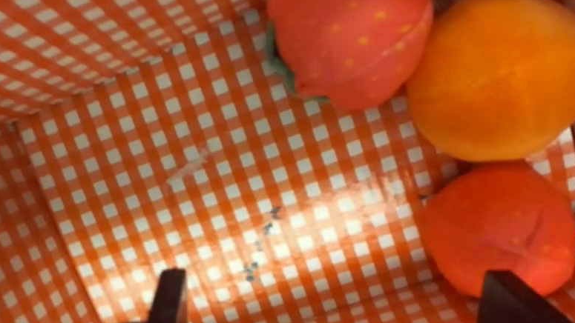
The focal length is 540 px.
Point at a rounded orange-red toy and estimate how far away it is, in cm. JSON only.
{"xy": [498, 225], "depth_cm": 20.3}
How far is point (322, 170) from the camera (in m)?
0.237
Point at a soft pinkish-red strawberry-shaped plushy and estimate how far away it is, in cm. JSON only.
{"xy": [349, 32], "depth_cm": 17.4}
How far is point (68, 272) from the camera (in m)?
0.253
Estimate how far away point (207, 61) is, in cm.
22.9
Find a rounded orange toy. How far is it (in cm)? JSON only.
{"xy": [505, 73], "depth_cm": 16.7}
